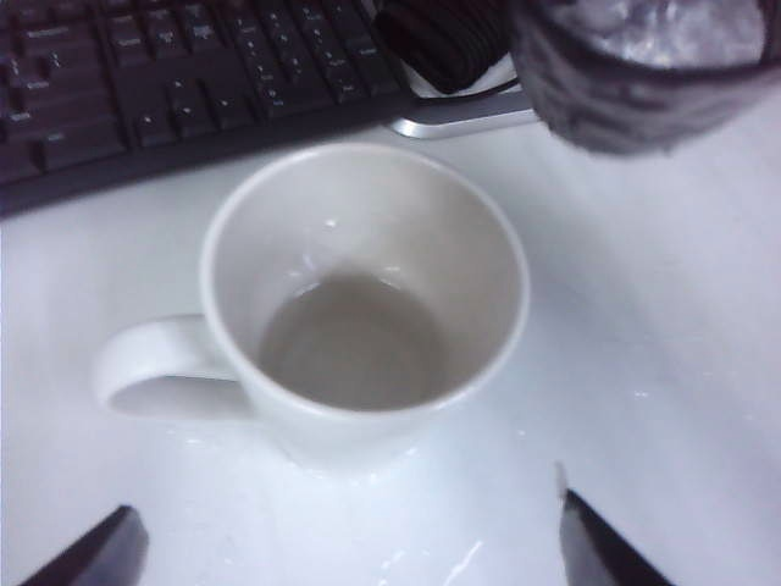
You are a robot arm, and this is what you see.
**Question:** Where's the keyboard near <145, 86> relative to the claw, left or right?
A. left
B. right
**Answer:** A

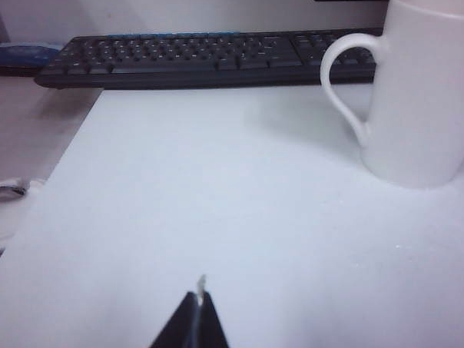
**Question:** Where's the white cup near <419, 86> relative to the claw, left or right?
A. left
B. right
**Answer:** B

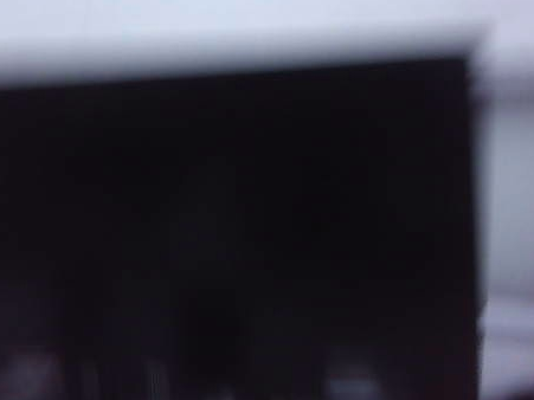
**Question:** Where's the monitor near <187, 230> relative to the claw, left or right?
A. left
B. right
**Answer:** A

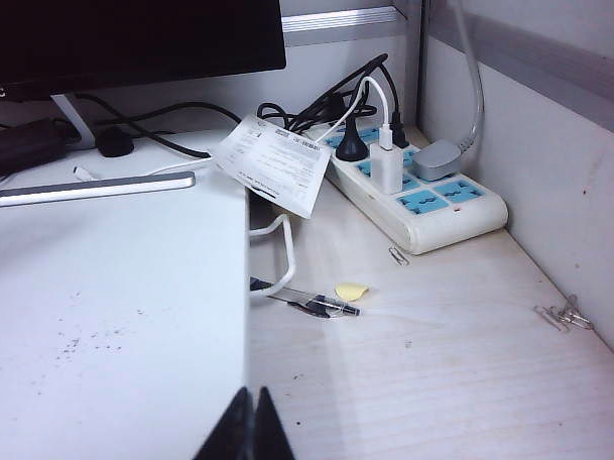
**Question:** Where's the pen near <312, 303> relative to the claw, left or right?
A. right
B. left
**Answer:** A

